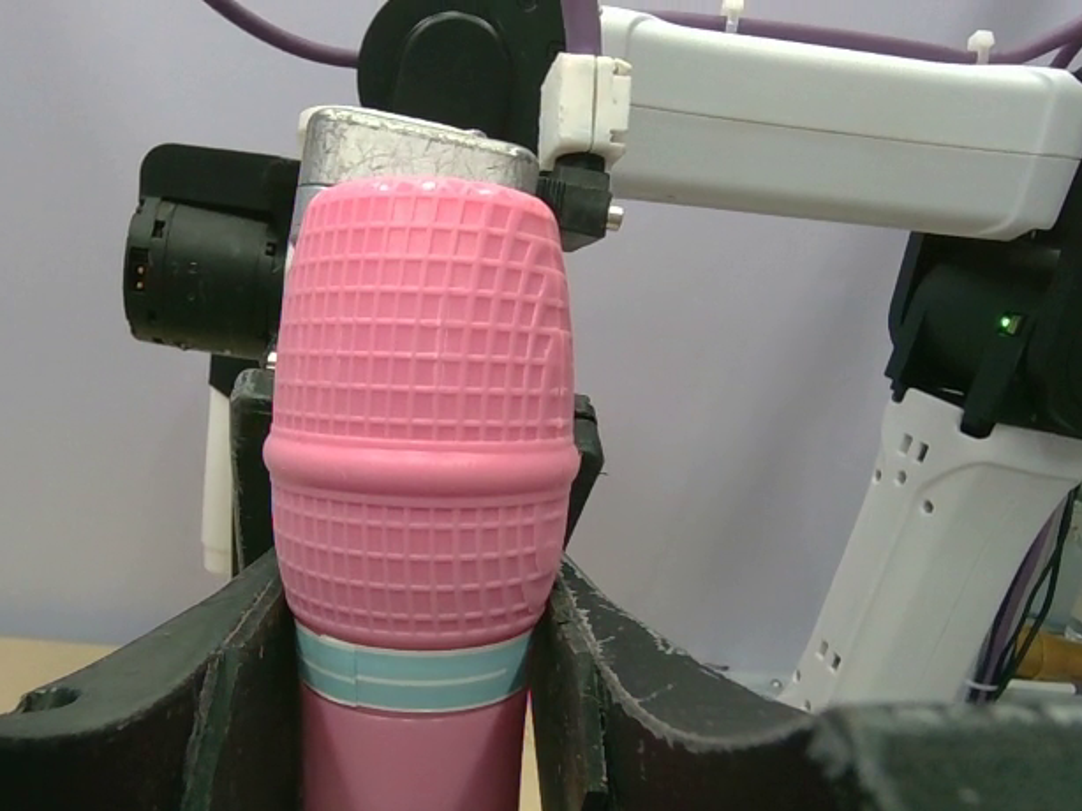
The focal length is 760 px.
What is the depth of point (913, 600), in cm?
33.4
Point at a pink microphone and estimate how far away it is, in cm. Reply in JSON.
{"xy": [422, 459], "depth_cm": 9.5}
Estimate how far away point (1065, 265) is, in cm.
26.5
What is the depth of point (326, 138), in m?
0.13
